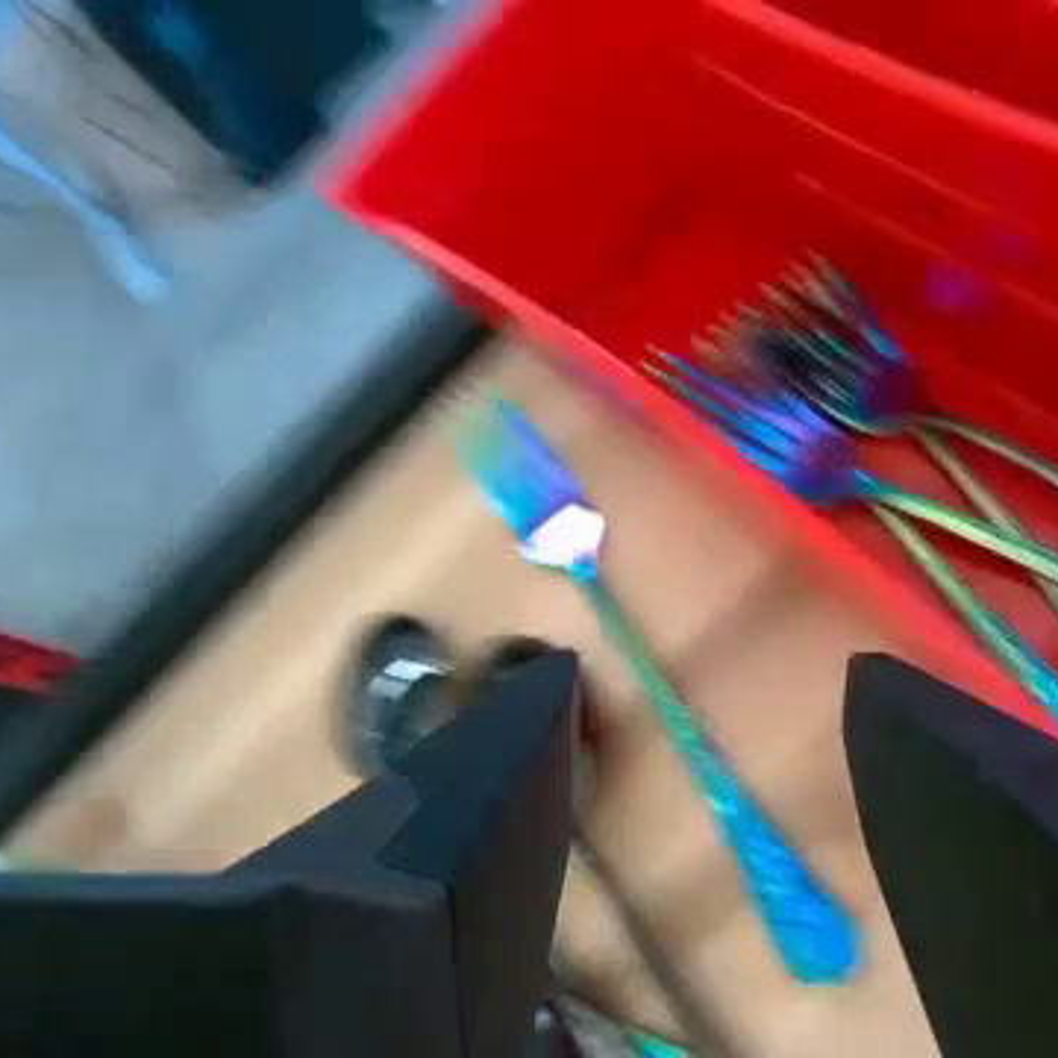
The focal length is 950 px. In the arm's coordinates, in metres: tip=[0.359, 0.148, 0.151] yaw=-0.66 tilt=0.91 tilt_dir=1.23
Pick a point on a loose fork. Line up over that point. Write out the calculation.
Loose fork: pixel (753, 850)
Going straight down, the gripper lands at: (876, 887)
Offset right in the image ≈ -0.030 m
Offset up in the image ≈ 0.011 m
Image right, in the arm's axes = (cos(yaw), sin(yaw)) = (cos(-0.66), sin(-0.66)) = (0.790, -0.613)
Image up, in the arm's axes = (-sin(yaw), cos(yaw)) = (0.613, 0.790)
Move = offset right × image right + offset up × image up = -0.030 × (0.790, -0.613) + 0.011 × (0.613, 0.790) = (-0.017, 0.027) m
Target = tip + move = (0.359, 0.148) + (-0.017, 0.027) = (0.342, 0.175) m
Length of the move = √((-0.017)² + 0.027²) = 0.032 m
Lined up already (within 0.02 m)? 0.032 ≥ 0.02, so no
